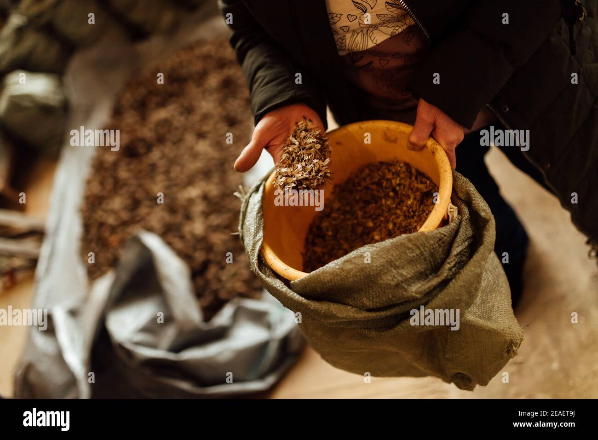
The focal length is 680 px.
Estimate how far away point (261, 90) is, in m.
0.994
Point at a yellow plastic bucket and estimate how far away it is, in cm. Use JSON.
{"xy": [342, 167], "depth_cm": 102.3}
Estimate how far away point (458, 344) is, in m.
0.908
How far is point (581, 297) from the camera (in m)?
1.239
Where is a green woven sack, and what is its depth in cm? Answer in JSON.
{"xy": [397, 289], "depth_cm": 83.3}
